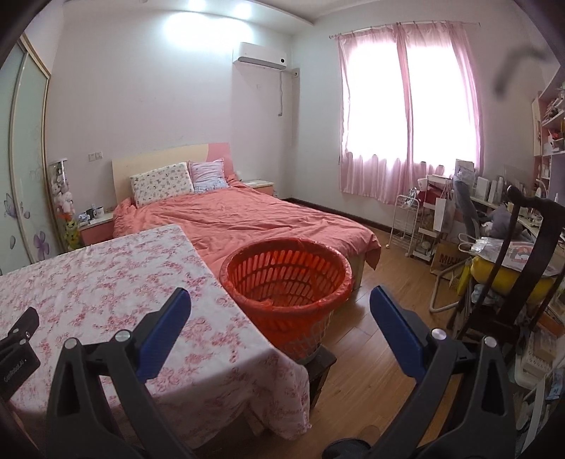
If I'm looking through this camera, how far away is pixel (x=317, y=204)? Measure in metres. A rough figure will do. About 3.21 metres.
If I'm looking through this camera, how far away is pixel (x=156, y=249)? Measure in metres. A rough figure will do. About 0.50 metres.
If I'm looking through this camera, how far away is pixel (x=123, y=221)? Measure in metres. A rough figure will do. About 1.44 metres.
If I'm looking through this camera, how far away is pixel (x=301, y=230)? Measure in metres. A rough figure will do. About 1.24 metres.
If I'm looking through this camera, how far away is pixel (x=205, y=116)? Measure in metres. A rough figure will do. About 2.31 metres.
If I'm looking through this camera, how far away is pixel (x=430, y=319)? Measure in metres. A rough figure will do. About 1.09 metres.
